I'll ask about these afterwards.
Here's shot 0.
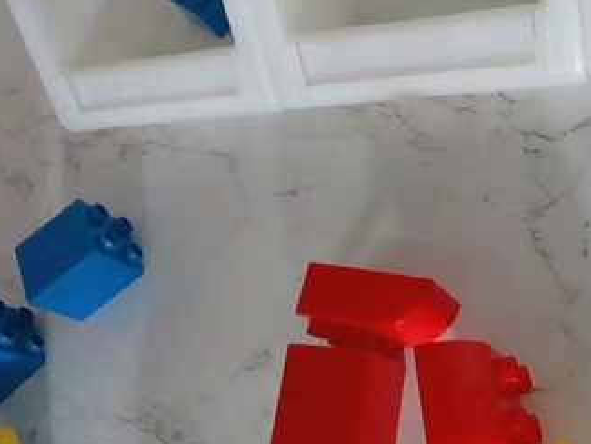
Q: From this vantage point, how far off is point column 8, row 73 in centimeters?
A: 44.5 cm from the camera.
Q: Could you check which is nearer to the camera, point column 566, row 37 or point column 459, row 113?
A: Point column 566, row 37 is closer.
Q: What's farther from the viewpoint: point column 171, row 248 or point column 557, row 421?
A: I think point column 171, row 248.
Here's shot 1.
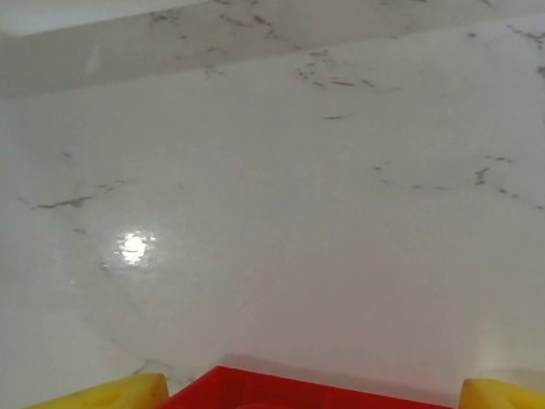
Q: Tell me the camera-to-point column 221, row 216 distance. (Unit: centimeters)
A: Somewhere near 10.7 cm.
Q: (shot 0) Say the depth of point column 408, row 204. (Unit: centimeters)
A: 27.9 cm.
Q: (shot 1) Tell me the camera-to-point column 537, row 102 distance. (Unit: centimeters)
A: Estimated at 9.5 cm.
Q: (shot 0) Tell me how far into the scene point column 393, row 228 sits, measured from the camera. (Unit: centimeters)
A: Looks like 27.9 cm.
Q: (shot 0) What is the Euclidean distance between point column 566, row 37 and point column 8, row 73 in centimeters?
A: That's roughly 34.1 cm.
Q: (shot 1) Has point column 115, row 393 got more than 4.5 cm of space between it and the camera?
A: yes
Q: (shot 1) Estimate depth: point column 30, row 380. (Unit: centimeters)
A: 11.5 cm from the camera.
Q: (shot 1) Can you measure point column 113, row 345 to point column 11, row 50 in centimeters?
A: ~7.1 cm
